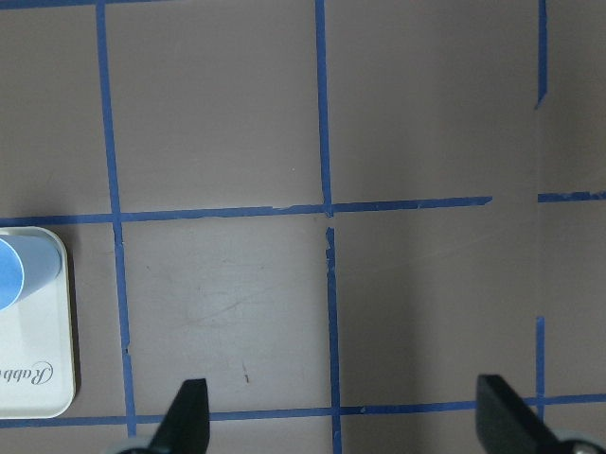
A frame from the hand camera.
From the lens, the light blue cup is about 432 mm away.
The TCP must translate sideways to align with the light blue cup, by 302 mm left.
